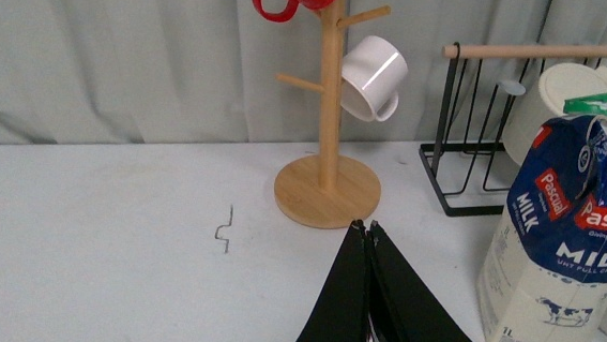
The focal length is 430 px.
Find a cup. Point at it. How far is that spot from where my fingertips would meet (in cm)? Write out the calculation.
Where the fingertips would meet: at (355, 224), depth ≈ 10.2 cm
Cup: at (374, 69), depth ≈ 44.8 cm
Ahead = object depth − fingertip depth = 44.8 − 10.2 = 34.6 cm
Right of the fingertips ≈ 5.0 cm
Down from the fingertips ≈ -8.9 cm
Total distance = √(ahead² + right² + down²) = √(34.6² + 5.0² + (-8.9)²) = 36.1 cm
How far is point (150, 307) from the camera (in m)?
0.39
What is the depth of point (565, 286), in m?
0.28
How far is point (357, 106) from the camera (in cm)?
47.3
